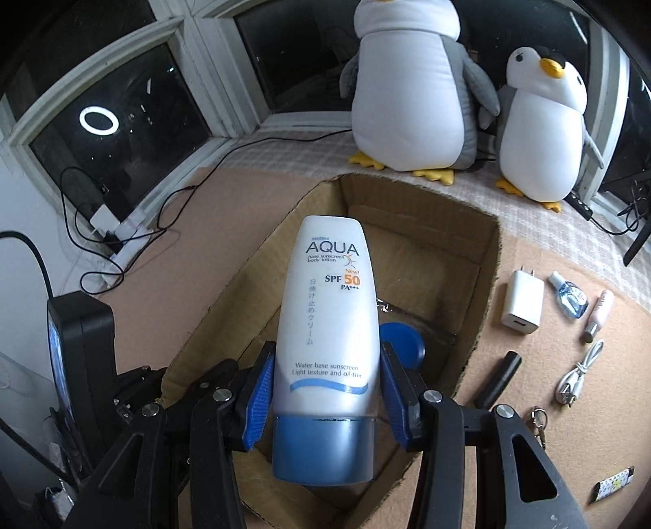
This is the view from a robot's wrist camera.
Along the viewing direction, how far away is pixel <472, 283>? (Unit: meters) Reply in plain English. The depth of pixel <472, 283> is 0.200 metres.
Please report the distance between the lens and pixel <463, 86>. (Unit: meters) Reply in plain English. Seen from the camera, pixel <463, 86> lies at a depth of 0.193 metres.
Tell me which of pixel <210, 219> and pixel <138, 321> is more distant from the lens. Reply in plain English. Looking at pixel <210, 219> and pixel <138, 321>, the one further back is pixel <210, 219>.
